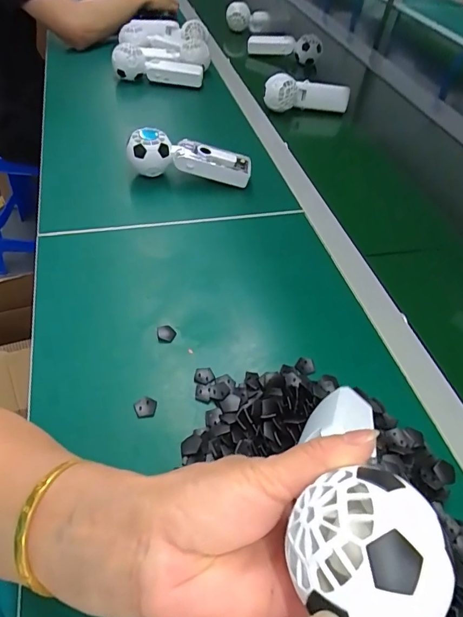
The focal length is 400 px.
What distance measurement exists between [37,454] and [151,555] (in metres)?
0.100

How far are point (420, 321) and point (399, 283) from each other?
0.078 m

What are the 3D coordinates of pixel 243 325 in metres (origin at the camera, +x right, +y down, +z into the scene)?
(0.013, 0.018, 0.422)

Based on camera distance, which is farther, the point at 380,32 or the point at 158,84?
the point at 380,32

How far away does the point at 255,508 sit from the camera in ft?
0.559

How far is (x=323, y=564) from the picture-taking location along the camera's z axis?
5.80 inches

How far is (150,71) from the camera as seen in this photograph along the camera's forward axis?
31.86 inches

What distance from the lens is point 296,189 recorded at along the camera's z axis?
0.750 meters

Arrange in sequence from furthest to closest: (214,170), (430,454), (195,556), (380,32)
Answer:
(380,32), (214,170), (430,454), (195,556)

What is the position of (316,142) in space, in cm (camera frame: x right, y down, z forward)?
(18.0, -35.1, 85.6)

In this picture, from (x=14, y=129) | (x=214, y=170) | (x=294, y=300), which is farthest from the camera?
(x=14, y=129)

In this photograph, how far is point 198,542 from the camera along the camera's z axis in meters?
0.167

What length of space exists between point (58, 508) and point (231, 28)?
1.250 metres

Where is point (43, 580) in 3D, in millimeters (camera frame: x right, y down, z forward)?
(-85, 123, 183)

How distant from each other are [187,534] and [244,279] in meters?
0.326

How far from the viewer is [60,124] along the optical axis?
785 mm

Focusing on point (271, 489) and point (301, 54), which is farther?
point (301, 54)

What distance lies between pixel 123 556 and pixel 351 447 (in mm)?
107

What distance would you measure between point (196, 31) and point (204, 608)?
1024 mm

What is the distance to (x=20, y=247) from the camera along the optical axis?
136.9cm

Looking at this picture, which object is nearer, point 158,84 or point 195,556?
point 195,556

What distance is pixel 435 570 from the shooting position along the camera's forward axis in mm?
143

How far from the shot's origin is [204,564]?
168 millimetres
